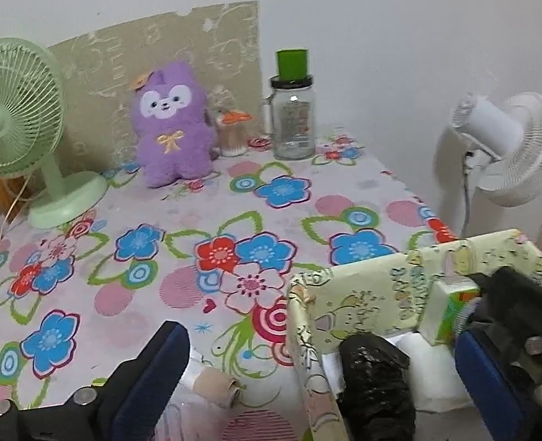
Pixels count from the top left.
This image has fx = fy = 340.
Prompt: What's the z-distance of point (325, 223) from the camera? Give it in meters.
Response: Depth: 0.427 m.

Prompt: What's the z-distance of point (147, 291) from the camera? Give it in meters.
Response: Depth: 0.360 m.

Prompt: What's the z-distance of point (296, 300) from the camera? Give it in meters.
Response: Depth: 0.200 m.

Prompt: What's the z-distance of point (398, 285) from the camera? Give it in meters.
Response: Depth: 0.228 m.

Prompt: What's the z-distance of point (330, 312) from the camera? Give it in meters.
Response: Depth: 0.231 m.

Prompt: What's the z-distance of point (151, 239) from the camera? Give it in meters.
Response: Depth: 0.440 m.

